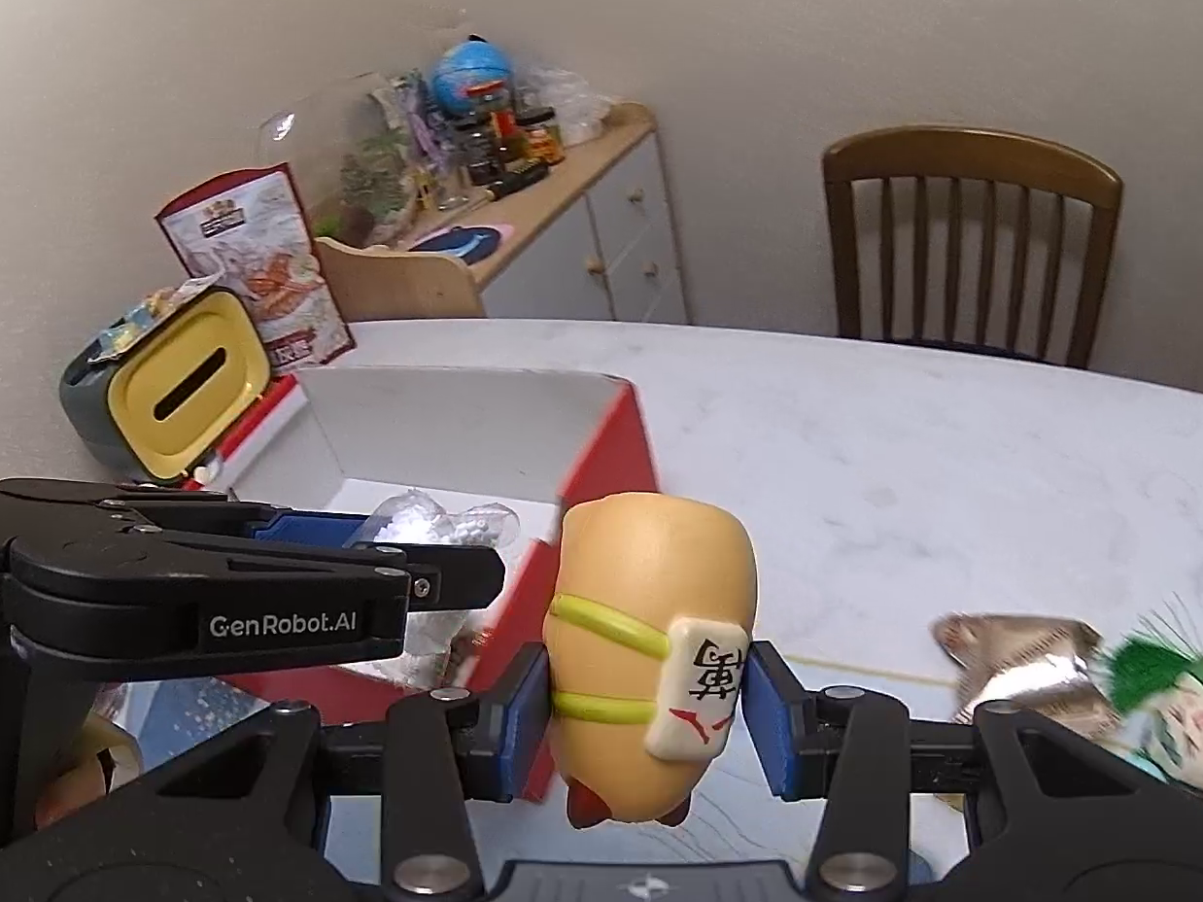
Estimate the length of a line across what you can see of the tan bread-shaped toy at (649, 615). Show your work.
Actual span ≈ 6.4 cm
Edges: (611, 820), (672, 497)
Span in pixels = sqrt((672 - 611)^2 + (820 - 497)^2) = 329 px
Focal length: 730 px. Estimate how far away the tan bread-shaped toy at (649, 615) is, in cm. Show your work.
Depth = focal length * actual span / span in pixels = 730 * 6.4 / 329 = 14.2 cm
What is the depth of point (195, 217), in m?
0.597
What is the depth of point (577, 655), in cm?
13.2
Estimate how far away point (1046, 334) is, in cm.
101.1
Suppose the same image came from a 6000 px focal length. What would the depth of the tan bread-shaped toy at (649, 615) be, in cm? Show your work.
Depth = focal length * actual span / span in pixels = 6000 * 6.4 / 329 = 116.7 cm
